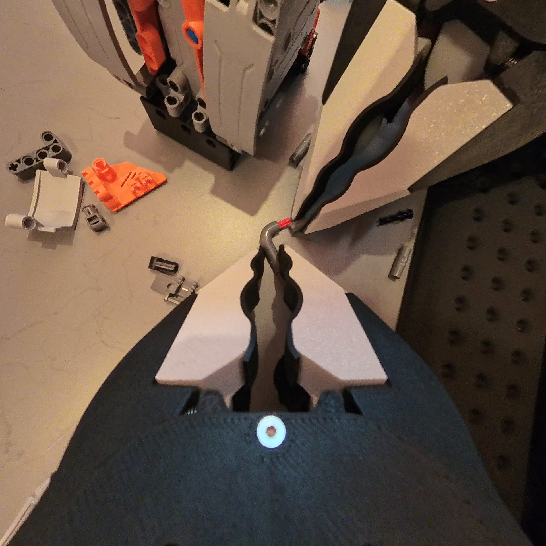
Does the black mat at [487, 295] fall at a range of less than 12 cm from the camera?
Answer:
no
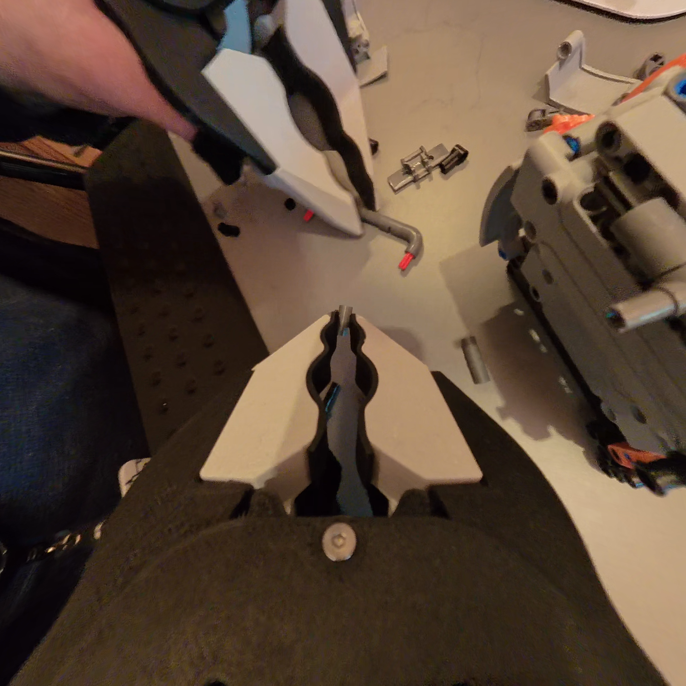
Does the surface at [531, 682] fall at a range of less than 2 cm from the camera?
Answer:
no
